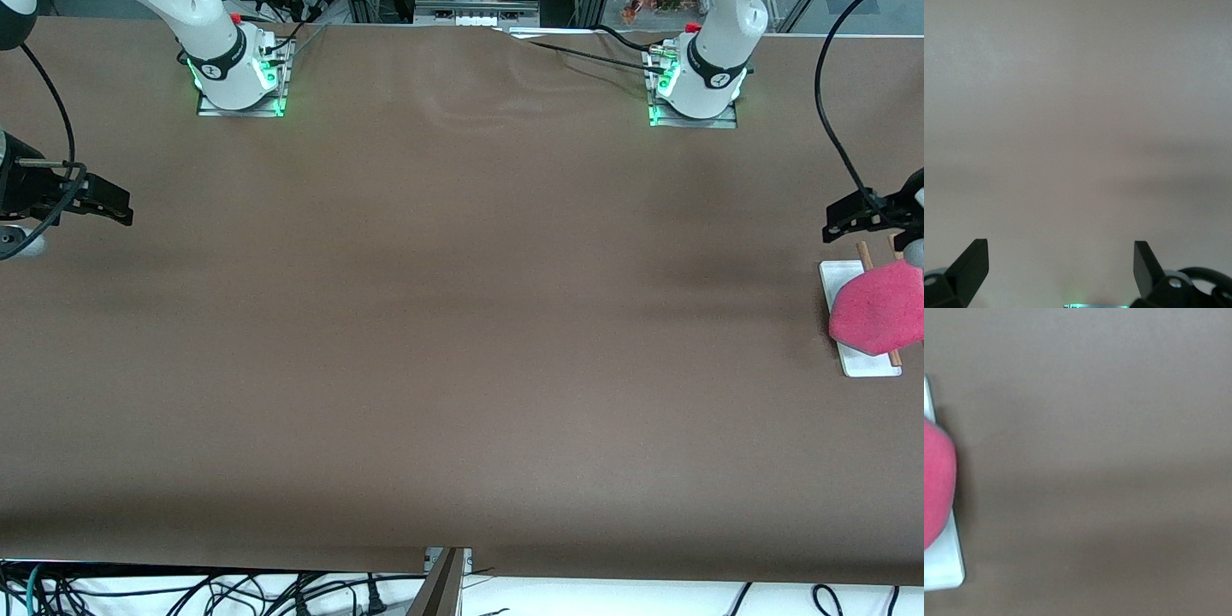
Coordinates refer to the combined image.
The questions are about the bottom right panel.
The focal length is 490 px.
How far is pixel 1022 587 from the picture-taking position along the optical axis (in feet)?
1.921

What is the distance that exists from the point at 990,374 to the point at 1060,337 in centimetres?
8.5

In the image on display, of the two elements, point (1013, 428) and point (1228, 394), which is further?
point (1013, 428)

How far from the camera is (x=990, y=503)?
57.2cm

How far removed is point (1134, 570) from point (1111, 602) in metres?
0.047

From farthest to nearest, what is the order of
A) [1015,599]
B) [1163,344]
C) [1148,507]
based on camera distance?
1. [1015,599]
2. [1148,507]
3. [1163,344]

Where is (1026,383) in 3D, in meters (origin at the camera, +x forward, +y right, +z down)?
(0.540, -0.053, -0.084)

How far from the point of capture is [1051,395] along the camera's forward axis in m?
0.539

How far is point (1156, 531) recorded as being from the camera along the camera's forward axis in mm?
552

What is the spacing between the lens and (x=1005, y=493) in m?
0.567

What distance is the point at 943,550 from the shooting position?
23.04 inches

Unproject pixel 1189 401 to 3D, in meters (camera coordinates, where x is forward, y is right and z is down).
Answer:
(0.520, 0.120, -0.065)

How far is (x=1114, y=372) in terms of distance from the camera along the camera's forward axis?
0.525 metres

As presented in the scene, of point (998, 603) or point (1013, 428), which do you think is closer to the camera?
point (1013, 428)

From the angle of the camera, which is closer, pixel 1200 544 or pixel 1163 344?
pixel 1163 344

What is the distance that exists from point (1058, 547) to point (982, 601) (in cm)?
11.0

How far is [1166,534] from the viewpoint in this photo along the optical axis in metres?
0.551

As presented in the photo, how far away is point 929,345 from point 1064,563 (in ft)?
0.910

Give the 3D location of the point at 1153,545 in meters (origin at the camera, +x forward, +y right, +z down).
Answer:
(0.556, 0.086, 0.094)

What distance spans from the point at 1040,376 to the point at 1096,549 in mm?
202

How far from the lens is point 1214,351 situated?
1.662 ft

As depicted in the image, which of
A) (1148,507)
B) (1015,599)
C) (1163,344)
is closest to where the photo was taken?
(1163,344)

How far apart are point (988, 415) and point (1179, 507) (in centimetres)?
23.1
